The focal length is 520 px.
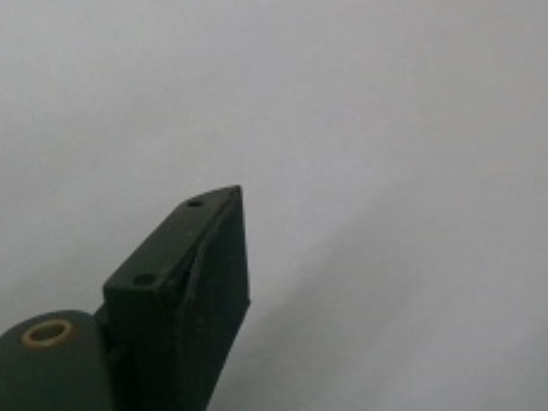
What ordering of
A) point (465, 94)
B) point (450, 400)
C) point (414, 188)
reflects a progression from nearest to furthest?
point (450, 400) → point (414, 188) → point (465, 94)

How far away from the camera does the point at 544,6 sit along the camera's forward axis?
0.733 ft

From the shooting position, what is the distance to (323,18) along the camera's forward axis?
0.659ft

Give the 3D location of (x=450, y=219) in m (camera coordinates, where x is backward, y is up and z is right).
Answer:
(-0.162, -0.005, 0.057)

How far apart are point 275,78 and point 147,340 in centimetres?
12.9

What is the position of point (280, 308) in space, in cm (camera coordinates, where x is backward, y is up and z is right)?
(-14.4, -2.8, 0.2)

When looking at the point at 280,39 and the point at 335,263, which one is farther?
the point at 280,39

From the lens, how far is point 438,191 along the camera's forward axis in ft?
0.55

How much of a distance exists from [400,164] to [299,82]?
0.05m

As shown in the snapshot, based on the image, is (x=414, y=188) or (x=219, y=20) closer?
(x=414, y=188)

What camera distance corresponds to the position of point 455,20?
0.689 feet

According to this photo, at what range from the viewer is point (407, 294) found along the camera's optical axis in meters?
0.15

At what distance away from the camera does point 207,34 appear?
190 millimetres

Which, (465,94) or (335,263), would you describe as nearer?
(335,263)

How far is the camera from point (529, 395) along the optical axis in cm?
13.6

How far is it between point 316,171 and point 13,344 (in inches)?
4.35

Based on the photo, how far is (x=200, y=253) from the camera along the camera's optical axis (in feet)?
0.27

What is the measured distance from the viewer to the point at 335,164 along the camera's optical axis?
0.17 metres

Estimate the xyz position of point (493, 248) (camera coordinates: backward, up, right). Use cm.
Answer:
(-15.8, -1.4, 7.0)

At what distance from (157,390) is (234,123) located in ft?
0.37

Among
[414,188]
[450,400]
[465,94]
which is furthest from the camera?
[465,94]

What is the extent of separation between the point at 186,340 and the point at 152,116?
110 millimetres
